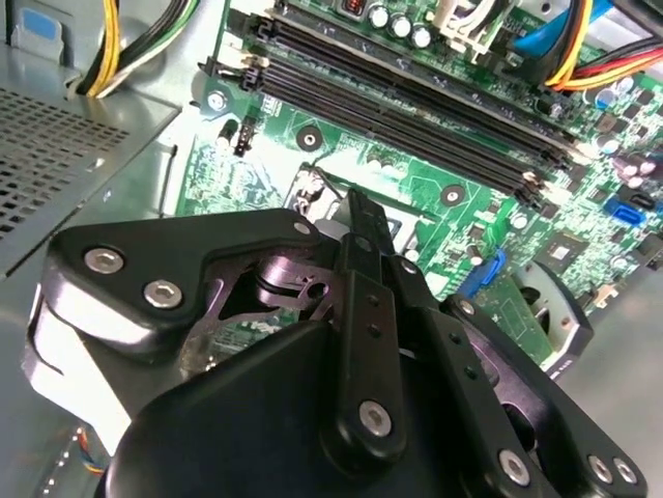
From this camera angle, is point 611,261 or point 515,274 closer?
point 515,274

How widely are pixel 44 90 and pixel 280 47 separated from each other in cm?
9.1

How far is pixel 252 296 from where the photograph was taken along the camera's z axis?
11.3 centimetres

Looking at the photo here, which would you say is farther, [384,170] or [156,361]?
[384,170]

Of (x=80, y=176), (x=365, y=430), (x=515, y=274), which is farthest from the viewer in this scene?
(x=515, y=274)

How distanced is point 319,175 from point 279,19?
0.071 m

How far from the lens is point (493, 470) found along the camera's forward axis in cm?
6.4

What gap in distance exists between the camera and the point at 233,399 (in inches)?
2.54

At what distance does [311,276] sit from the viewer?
117mm

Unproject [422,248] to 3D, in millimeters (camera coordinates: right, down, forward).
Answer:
(49, 2, 220)

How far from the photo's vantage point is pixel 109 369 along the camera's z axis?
0.066 m

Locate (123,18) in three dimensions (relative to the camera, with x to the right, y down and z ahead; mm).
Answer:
(-85, -94, 168)

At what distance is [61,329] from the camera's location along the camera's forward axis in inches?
2.77

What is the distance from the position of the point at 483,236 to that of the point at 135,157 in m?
0.167

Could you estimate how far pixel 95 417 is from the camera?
0.231 ft

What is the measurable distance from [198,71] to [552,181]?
17.2cm

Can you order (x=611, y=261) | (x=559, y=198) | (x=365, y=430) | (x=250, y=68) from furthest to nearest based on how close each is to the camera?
(x=611, y=261), (x=559, y=198), (x=250, y=68), (x=365, y=430)

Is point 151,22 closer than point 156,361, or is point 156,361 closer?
point 156,361

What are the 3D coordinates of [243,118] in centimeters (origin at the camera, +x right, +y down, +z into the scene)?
(-3.7, -5.5, 17.7)

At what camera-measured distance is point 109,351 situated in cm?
6.9

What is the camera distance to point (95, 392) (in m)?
0.068

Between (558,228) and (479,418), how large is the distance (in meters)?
0.170

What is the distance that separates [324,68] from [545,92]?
0.087 meters
